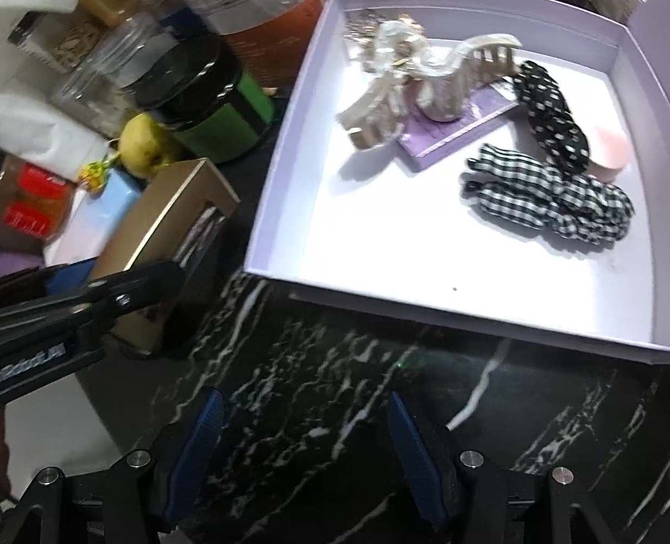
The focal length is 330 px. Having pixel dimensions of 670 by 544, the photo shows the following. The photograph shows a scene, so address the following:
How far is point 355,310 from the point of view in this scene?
17.6cm

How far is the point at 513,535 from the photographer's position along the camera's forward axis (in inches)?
4.65

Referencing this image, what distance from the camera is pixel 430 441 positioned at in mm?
80

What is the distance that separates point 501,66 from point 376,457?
0.765ft

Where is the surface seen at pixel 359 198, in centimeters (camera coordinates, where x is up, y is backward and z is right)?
(4.2, -18.7, 1.4)

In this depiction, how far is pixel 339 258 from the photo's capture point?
18.2 cm

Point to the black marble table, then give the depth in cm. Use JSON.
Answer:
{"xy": [366, 421], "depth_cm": 15.9}

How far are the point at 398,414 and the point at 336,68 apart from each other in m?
0.208

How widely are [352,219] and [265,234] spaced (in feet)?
0.197

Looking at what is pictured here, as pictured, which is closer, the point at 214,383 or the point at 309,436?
the point at 309,436

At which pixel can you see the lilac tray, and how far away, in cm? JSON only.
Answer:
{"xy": [280, 196], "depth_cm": 15.0}

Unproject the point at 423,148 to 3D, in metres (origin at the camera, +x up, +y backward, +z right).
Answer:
(0.069, -0.170, 0.049)

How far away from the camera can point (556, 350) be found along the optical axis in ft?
0.462

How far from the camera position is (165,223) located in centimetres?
14.3

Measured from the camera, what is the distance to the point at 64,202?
0.227m

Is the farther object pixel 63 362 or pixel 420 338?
pixel 420 338

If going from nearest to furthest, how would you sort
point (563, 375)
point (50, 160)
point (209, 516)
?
point (563, 375)
point (209, 516)
point (50, 160)

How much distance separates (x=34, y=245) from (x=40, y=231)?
2.97 inches

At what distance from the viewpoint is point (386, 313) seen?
0.164 m
